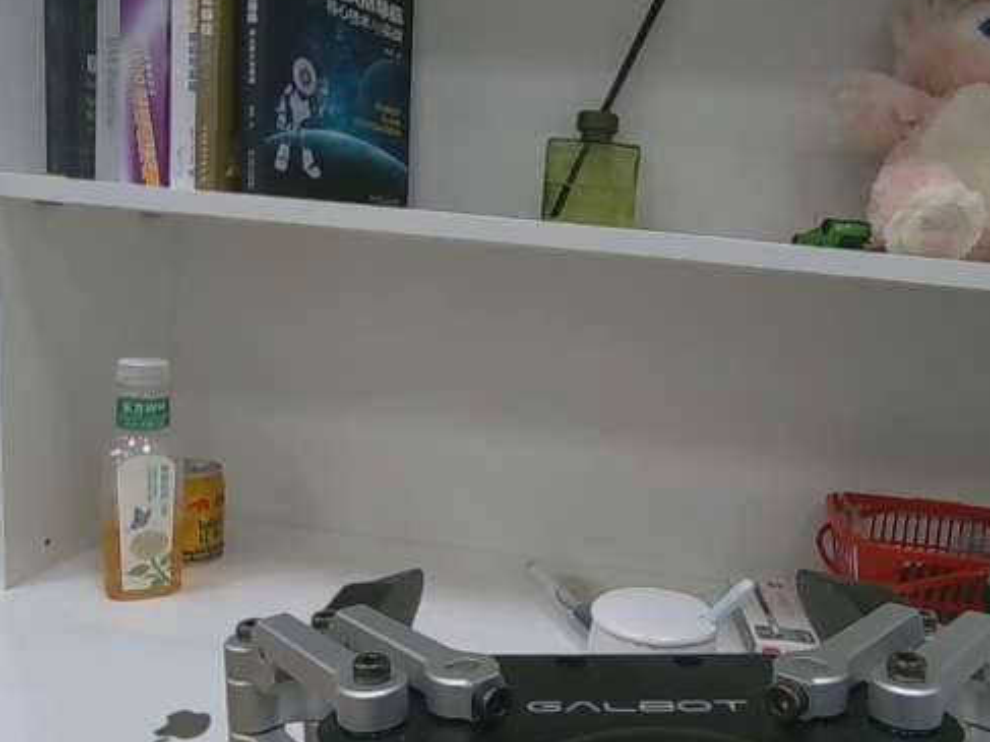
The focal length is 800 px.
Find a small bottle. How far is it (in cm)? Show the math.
Position in the image: (596, 196)
Edges: (544, 164), (638, 170)
Size in pixels = √((638 - 544)² + (170 - 164)²) = 94 px
Physical size ≈ 8.6 cm
Depth = focal length · physical size / size in pixels = 800 · 8.6 / 94 = 73.2 cm
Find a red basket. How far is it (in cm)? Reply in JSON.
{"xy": [930, 562], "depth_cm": 60.0}
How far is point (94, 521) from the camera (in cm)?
75.0
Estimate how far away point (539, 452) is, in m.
0.82
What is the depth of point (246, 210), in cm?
57.6
